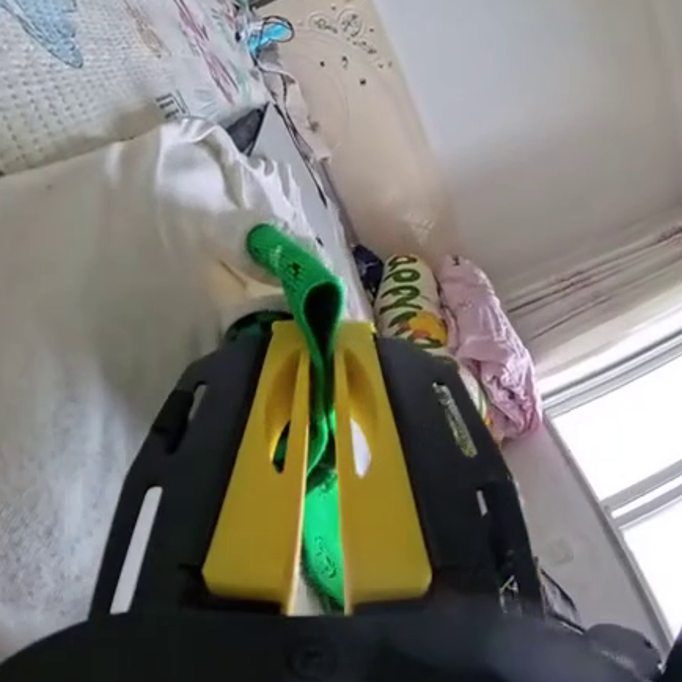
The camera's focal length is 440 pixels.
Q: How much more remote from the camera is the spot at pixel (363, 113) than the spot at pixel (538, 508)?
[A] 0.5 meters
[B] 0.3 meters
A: A
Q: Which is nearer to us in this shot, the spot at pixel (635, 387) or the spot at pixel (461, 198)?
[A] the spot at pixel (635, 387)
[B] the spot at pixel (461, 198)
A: A
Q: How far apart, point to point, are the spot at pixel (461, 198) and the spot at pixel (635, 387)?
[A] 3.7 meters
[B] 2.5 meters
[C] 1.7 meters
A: C
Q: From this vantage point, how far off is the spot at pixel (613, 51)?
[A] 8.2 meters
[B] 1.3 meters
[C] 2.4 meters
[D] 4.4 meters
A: C
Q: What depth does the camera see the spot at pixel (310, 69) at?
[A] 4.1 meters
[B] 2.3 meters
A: B
